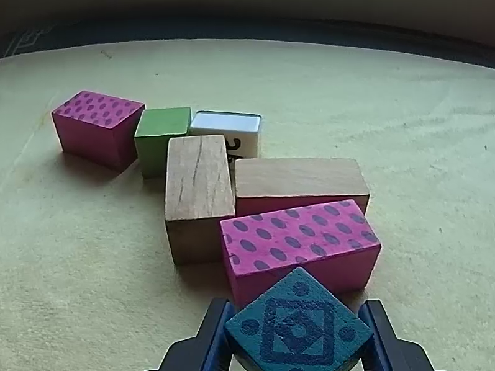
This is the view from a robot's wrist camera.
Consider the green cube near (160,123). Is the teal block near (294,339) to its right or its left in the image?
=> right
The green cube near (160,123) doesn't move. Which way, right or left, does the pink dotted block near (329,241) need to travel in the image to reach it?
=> left
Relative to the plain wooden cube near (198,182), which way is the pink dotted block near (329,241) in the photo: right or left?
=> right
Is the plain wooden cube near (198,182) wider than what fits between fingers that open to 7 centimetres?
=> Nope
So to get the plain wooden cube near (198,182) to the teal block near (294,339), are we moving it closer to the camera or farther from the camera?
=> closer
